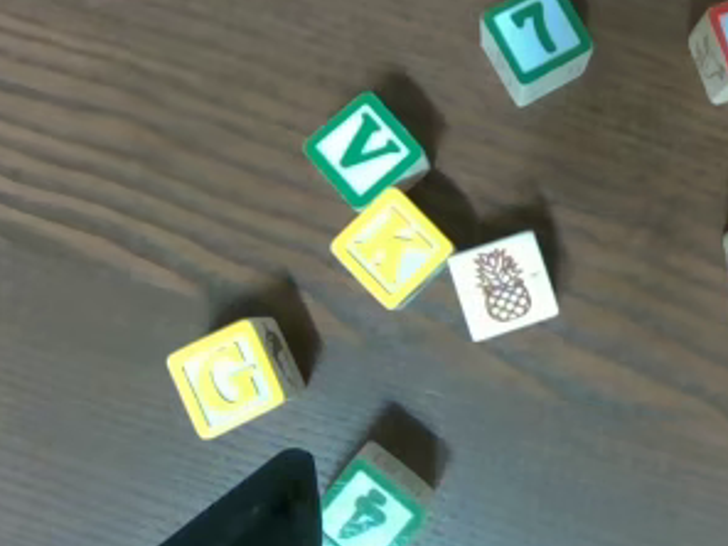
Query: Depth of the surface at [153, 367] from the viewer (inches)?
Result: I'd estimate 12.2 inches.
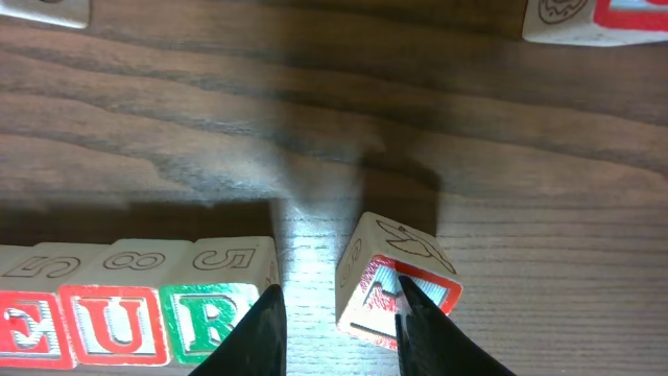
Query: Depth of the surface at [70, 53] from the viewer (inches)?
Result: I'd estimate 4.2 inches.
